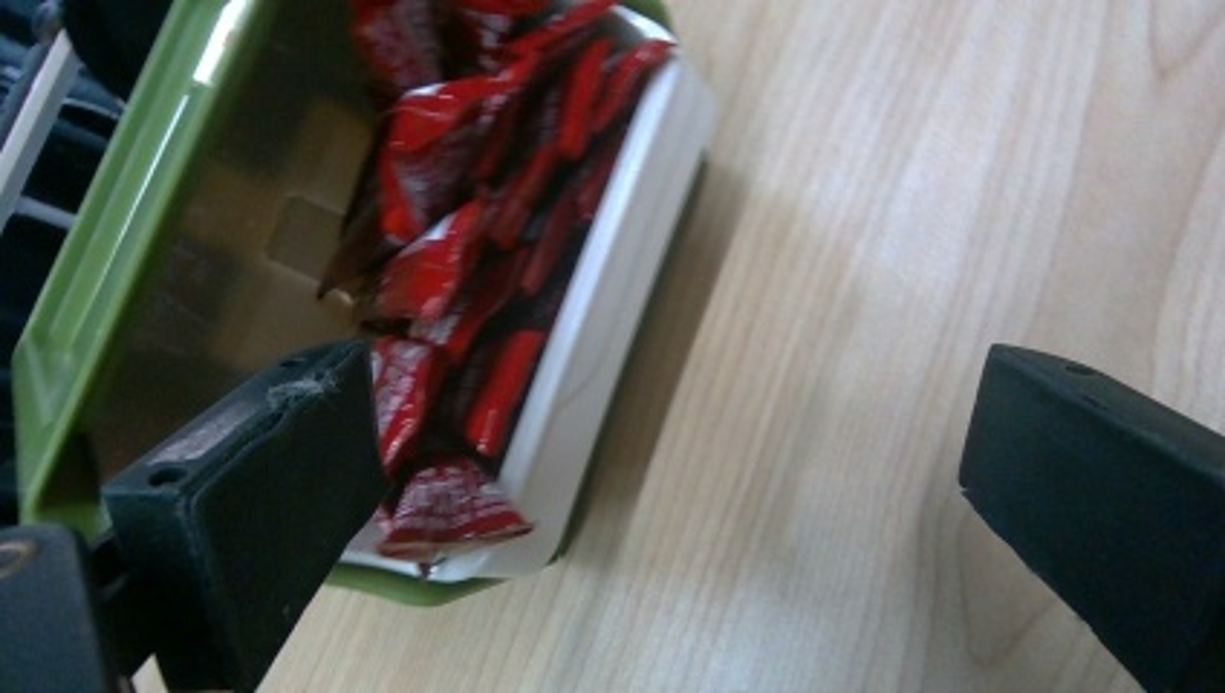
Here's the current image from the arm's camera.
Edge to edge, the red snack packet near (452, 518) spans 2.4 cm.
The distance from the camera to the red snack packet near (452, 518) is 12.3 cm.
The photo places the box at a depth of 11.1 cm.
